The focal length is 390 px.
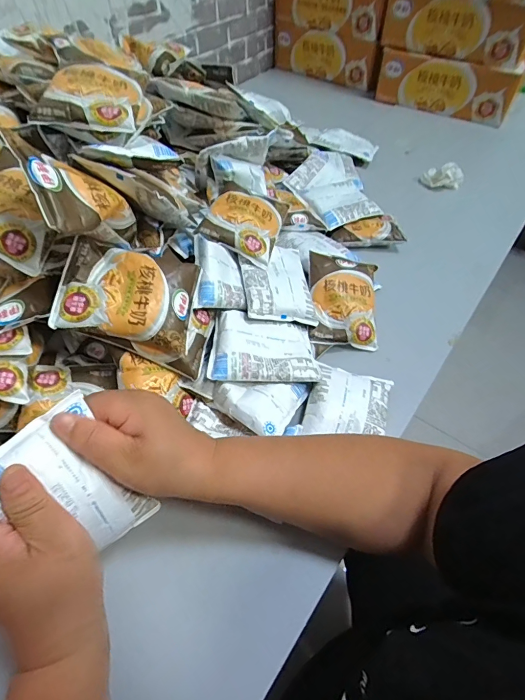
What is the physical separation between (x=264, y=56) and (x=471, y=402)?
1555 millimetres

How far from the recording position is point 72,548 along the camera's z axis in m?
0.252

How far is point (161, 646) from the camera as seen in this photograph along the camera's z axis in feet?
1.062

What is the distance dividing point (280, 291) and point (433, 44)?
0.838 metres

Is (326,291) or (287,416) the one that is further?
(326,291)

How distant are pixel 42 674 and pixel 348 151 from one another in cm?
87.1

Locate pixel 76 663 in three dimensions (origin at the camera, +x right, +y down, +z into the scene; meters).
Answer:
(-0.115, 0.193, 0.241)

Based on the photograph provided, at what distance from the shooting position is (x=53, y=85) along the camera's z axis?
0.398 metres

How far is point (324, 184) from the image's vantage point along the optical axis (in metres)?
0.681

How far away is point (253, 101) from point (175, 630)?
2.190 ft

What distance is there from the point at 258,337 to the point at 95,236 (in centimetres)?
19.9

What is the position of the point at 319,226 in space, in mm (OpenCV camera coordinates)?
(87, -188, 598)

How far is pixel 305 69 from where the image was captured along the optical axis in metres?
1.093

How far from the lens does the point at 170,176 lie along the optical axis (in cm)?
47.1

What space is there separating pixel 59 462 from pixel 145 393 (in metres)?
0.077

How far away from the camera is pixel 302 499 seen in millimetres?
322

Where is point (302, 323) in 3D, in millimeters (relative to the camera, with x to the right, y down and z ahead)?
(50, -32, 482)

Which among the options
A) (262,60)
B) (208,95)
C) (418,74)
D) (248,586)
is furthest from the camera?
(262,60)

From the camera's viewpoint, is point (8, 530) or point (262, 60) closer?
point (8, 530)

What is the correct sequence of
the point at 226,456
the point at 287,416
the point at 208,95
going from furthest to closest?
the point at 208,95
the point at 287,416
the point at 226,456

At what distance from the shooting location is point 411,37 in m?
0.908

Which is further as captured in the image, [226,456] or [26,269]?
[26,269]

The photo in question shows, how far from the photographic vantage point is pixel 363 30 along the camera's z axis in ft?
3.134
